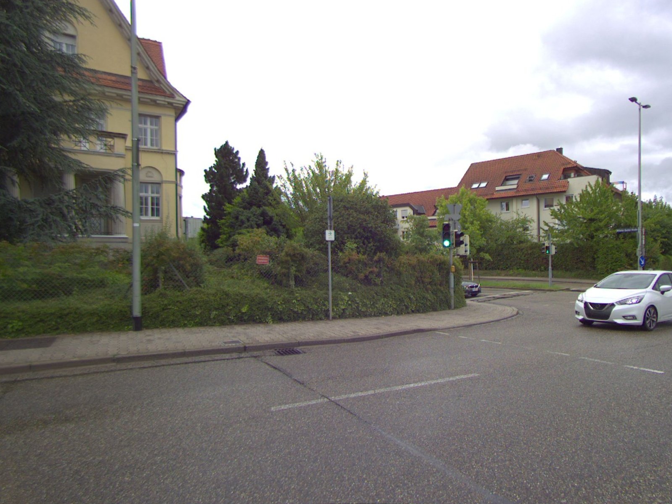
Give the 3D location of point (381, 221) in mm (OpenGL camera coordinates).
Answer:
(1435, 930, -13046)

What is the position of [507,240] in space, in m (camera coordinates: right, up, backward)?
(17.71, 1.20, -41.70)

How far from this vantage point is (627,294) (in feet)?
32.7

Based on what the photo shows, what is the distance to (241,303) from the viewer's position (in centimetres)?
955

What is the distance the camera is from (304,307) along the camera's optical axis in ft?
34.0

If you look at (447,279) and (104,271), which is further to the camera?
(447,279)

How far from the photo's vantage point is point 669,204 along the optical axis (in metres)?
57.3

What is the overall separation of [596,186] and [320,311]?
3560 centimetres

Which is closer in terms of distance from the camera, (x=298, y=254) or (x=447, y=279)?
(x=298, y=254)

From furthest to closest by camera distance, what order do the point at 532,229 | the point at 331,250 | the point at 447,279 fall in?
the point at 532,229, the point at 447,279, the point at 331,250

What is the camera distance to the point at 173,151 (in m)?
21.9

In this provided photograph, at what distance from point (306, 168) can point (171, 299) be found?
8.99m

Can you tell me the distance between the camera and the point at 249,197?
802 inches

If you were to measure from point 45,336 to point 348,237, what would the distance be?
770 centimetres

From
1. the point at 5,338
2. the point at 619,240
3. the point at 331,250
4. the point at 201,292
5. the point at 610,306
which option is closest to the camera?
the point at 5,338

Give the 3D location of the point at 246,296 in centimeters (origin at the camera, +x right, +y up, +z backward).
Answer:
(-203, -98, -969)

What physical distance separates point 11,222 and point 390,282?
32.5 feet

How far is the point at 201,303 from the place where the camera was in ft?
30.0

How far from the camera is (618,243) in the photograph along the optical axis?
3335 cm

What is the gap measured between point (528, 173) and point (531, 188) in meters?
3.49

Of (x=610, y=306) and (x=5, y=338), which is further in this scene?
(x=610, y=306)

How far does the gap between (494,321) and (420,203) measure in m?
49.6

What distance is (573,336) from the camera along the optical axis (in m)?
8.40
